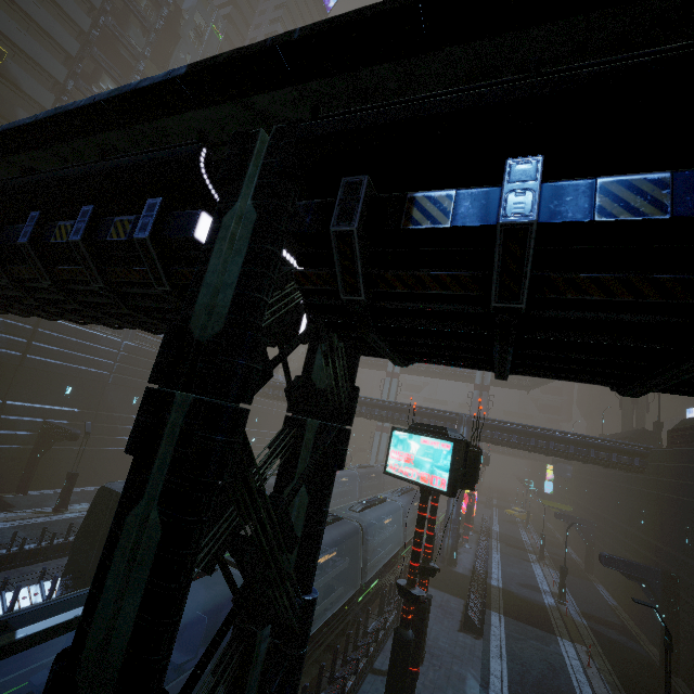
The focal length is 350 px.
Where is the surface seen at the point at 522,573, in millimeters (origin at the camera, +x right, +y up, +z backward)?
(15172, -19588, -30062)

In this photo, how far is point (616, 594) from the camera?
2848cm

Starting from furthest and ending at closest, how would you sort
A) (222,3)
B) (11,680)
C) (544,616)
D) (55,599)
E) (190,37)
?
(222,3) > (190,37) > (544,616) > (55,599) > (11,680)

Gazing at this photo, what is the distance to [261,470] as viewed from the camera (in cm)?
486

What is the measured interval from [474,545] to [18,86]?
5851 cm

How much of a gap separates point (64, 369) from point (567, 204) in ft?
106

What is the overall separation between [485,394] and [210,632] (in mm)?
49274

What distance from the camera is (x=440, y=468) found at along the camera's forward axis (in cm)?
962

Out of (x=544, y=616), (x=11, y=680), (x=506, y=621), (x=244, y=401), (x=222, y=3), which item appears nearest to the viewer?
(x=244, y=401)

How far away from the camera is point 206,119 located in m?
3.99

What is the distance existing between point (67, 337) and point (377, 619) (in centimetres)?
2750

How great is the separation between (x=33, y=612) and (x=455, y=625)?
20.2 meters

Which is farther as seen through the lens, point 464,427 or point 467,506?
point 467,506

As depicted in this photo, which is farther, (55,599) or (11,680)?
(55,599)

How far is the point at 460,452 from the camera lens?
928 centimetres

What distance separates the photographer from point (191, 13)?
45625 mm

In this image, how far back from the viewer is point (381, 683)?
43.2ft

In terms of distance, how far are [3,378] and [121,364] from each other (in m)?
7.52

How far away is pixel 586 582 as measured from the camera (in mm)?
31234

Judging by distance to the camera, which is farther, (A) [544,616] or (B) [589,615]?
(B) [589,615]

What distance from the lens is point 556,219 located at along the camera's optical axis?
241 centimetres

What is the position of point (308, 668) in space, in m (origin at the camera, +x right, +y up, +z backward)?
(-1.33, -11.11, -11.99)

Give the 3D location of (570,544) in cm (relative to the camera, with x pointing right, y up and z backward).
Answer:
(2924, -2584, -4531)
